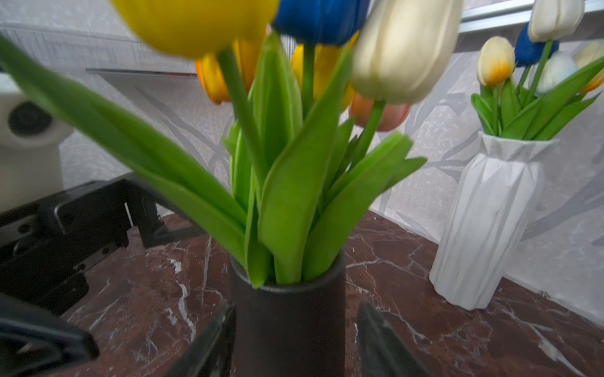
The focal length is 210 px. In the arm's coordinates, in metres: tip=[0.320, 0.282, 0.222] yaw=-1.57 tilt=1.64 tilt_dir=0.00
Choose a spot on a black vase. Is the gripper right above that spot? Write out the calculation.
Black vase: pixel (290, 342)
Where the gripper would land: (291, 311)
Error right in the picture: about 0.000 m
Error up in the picture: about 0.005 m (measured in the arm's xy plane; from this camera angle, the point appears below the landing spot)
Picture right, in the arm's axes = (cos(yaw), sin(yaw)) = (cos(-1.57), sin(-1.57)) = (0.001, -1.000)
Picture up, in the arm's axes = (-sin(yaw), cos(yaw)) = (1.000, 0.001)
Move = error right * picture right + error up * picture up = 0.000 * (0.001, -1.000) + 0.005 * (1.000, 0.001) = (0.005, 0.000) m
Goal = tip + move = (0.320, 0.282) + (0.005, 0.000) = (0.325, 0.282) m
Distance to move = sqrt(0.005^2 + 0.000^2) = 0.005 m
Lined up (within 0.02 m)? 0.005 < 0.02, so yes
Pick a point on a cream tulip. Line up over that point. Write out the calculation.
Cream tulip: pixel (407, 38)
Where the gripper would land: (291, 311)
Error right in the picture: about 0.038 m
Error up in the picture: about 0.009 m
Picture right, in the arm's axes = (cos(yaw), sin(yaw)) = (cos(-1.57), sin(-1.57)) = (0.001, -1.000)
Picture up, in the arm's axes = (-sin(yaw), cos(yaw)) = (1.000, 0.001)
Move = error right * picture right + error up * picture up = 0.038 * (0.001, -1.000) + 0.009 * (1.000, 0.001) = (0.009, -0.038) m
Goal = tip + move = (0.320, 0.282) + (0.009, -0.038) = (0.329, 0.244) m
Distance to move = sqrt(0.009^2 + (-0.038)^2) = 0.039 m
Lined up to begin with (within 0.02 m)? 0.039 >= 0.02, so no
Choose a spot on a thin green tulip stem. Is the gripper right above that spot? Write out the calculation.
Thin green tulip stem: pixel (542, 67)
Where the gripper would land: (291, 311)
Error right in the picture: about 0.259 m
Error up in the picture: about 0.175 m
Picture right, in the arm's axes = (cos(yaw), sin(yaw)) = (cos(-1.57), sin(-1.57)) = (0.001, -1.000)
Picture up, in the arm's axes = (-sin(yaw), cos(yaw)) = (1.000, 0.001)
Move = error right * picture right + error up * picture up = 0.259 * (0.001, -1.000) + 0.175 * (1.000, 0.001) = (0.175, -0.259) m
Goal = tip + move = (0.320, 0.282) + (0.175, -0.259) = (0.495, 0.023) m
Distance to move = sqrt(0.175^2 + (-0.259)^2) = 0.313 m
Lined up (within 0.02 m)? 0.313 >= 0.02, so no
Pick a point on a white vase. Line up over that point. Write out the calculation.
White vase: pixel (500, 186)
Where the gripper would land: (291, 311)
Error right in the picture: about 0.252 m
Error up in the picture: about 0.165 m
Picture right, in the arm's axes = (cos(yaw), sin(yaw)) = (cos(-1.57), sin(-1.57)) = (0.001, -1.000)
Picture up, in the arm's axes = (-sin(yaw), cos(yaw)) = (1.000, 0.001)
Move = error right * picture right + error up * picture up = 0.252 * (0.001, -1.000) + 0.165 * (1.000, 0.001) = (0.165, -0.252) m
Goal = tip + move = (0.320, 0.282) + (0.165, -0.252) = (0.485, 0.030) m
Distance to move = sqrt(0.165^2 + (-0.252)^2) = 0.301 m
Lined up to begin with (within 0.02 m)? 0.301 >= 0.02, so no
